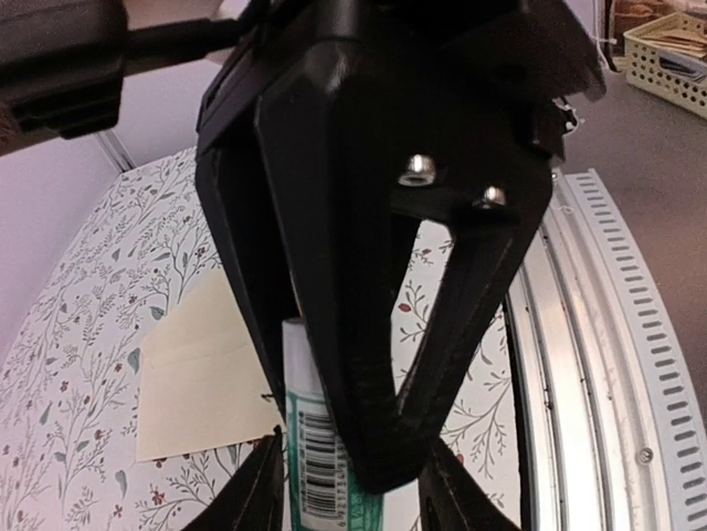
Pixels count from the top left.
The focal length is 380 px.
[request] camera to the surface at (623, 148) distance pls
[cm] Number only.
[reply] 34.6
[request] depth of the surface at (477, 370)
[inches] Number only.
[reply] 9.7
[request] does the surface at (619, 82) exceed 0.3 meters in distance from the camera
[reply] Yes.
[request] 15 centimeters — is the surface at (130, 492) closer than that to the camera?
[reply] No.
